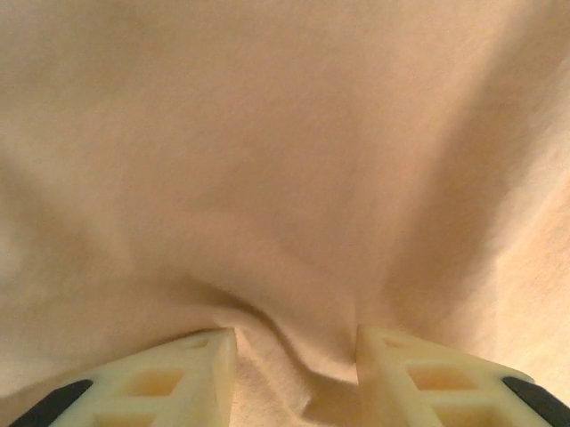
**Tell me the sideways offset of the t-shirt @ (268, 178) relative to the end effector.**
Roughly 0.6 cm to the left for the t-shirt @ (268, 178).

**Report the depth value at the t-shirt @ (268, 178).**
I'd estimate 7.7 cm.

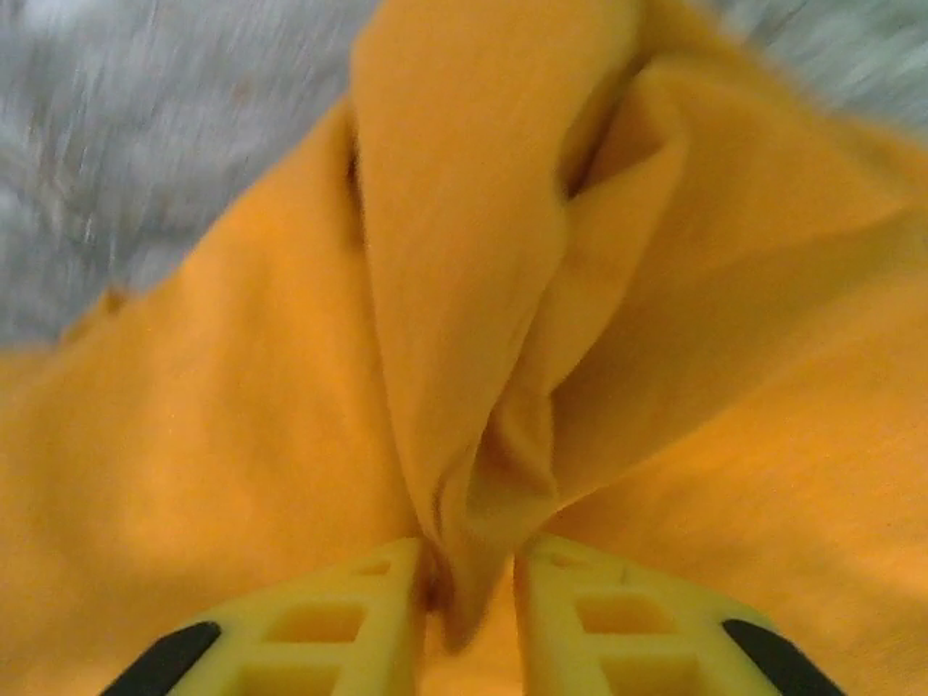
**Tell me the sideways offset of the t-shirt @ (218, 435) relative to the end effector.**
Roughly 6.3 cm to the left for the t-shirt @ (218, 435).

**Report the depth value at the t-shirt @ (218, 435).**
I'd estimate 14.1 cm.

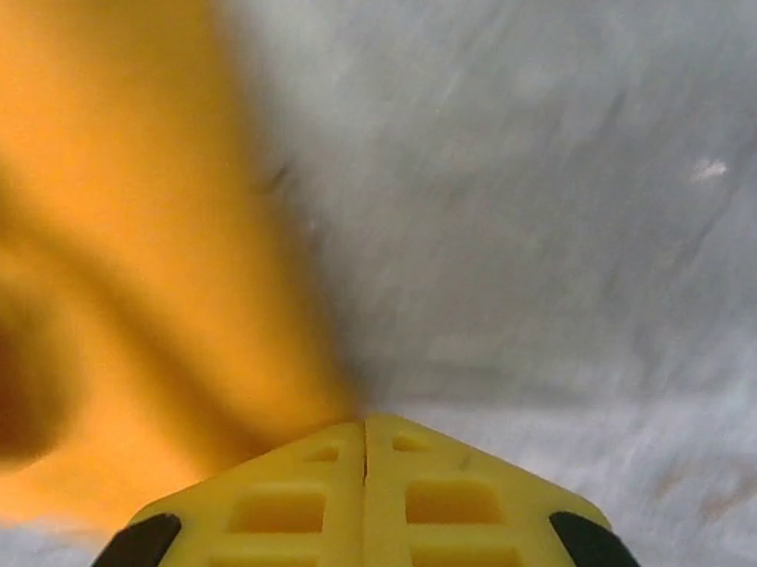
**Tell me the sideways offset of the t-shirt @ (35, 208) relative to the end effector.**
Roughly 5.2 cm to the left for the t-shirt @ (35, 208).

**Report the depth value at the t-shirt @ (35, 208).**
I'd estimate 9.4 cm.

